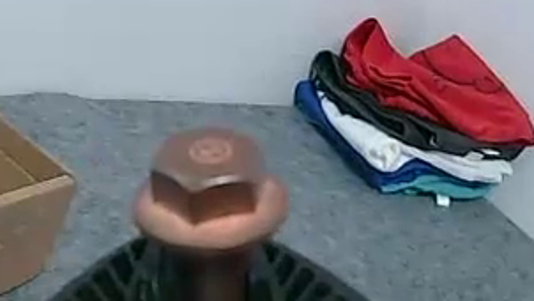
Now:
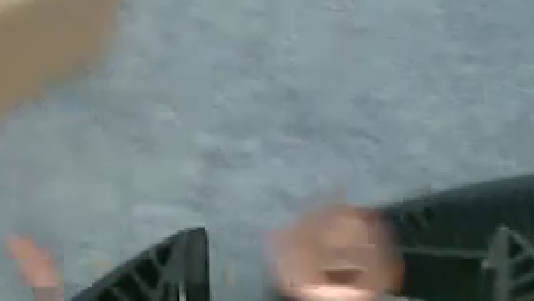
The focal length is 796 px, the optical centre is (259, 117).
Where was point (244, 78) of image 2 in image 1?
out of view
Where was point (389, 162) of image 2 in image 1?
out of view
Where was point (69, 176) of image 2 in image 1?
out of view
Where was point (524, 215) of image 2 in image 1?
out of view
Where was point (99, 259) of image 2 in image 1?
out of view
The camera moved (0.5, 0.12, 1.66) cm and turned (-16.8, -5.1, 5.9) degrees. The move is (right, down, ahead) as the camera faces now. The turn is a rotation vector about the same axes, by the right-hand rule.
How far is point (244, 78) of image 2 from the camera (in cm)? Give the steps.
In image 1: out of view, so can't triangulate
Depth by eye ≈ 45.4 cm
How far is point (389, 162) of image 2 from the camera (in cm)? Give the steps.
In image 1: out of view, so can't triangulate
Depth by eye ≈ 43.6 cm
